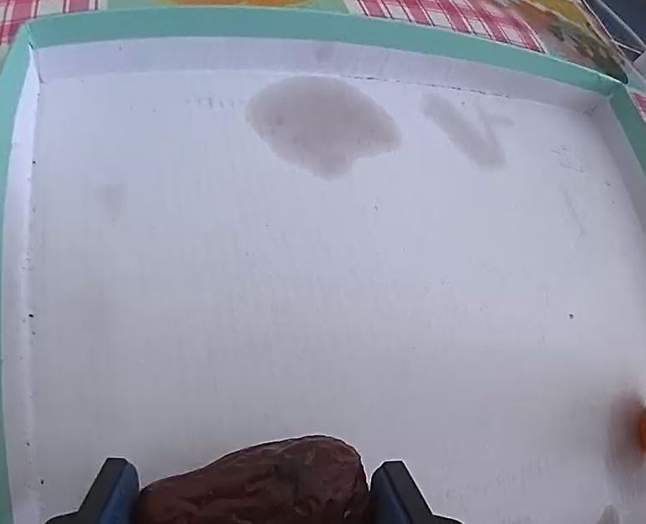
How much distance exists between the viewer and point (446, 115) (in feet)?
0.724

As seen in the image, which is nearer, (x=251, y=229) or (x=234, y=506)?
(x=234, y=506)

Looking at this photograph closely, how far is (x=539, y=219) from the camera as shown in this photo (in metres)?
0.212

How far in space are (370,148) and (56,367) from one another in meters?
0.137

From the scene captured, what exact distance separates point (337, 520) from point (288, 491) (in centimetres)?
1.2

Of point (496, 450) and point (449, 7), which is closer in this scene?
point (496, 450)

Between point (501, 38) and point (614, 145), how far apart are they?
3.39 inches

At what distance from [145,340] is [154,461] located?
1.37 inches

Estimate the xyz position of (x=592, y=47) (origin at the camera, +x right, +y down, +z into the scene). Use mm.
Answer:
(198, -160, 318)

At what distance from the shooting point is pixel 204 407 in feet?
0.451

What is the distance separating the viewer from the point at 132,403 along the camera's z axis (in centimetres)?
13.2

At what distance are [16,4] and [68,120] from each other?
0.085m

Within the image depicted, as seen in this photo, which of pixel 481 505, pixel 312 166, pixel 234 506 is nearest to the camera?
pixel 234 506

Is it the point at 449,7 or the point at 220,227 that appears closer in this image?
the point at 220,227

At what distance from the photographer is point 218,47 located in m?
0.185

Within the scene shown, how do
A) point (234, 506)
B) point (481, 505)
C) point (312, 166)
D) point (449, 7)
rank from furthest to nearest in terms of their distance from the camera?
point (449, 7)
point (312, 166)
point (481, 505)
point (234, 506)

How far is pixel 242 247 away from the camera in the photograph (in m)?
0.163

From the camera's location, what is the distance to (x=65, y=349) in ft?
0.433

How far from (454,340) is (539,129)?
13.3cm

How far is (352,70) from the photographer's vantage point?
0.211 metres

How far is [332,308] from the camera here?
0.534 feet

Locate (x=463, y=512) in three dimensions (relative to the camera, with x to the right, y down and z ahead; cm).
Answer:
(4.7, 7.7, 14.7)

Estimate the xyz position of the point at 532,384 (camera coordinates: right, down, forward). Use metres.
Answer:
(0.078, 0.042, 0.175)
